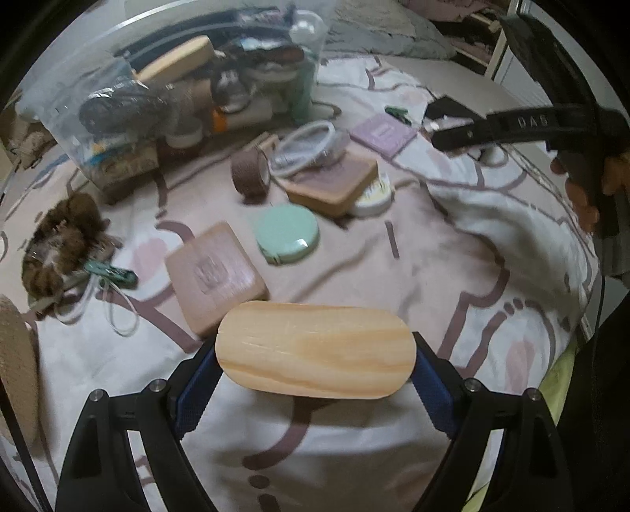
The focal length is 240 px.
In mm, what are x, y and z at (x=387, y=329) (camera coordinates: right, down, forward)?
(30, 24, 93)

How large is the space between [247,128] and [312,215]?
18.2 cm

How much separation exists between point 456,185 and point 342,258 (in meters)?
0.196

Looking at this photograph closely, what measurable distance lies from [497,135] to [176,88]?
0.929 ft

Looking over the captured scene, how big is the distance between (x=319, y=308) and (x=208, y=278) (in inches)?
3.95

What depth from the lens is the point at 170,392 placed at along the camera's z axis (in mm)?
66

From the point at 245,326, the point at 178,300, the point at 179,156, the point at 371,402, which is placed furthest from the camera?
the point at 179,156

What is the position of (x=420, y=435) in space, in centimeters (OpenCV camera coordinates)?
(7.1, 10.9, 12.1)

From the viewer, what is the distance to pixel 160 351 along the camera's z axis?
148 millimetres

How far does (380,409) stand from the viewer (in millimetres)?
133

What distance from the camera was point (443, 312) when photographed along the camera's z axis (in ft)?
0.541

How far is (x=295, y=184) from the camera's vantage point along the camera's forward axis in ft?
0.693

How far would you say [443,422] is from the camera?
6.2 centimetres

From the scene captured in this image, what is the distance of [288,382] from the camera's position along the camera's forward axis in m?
0.087

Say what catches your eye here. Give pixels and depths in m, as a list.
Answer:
- oval wooden block (315, 349): 0.089 m
- brown tape roll (250, 173): 0.190 m
- mint round case (288, 234): 0.182 m

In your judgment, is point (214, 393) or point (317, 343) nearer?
point (317, 343)

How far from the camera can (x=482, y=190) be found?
25.1 cm
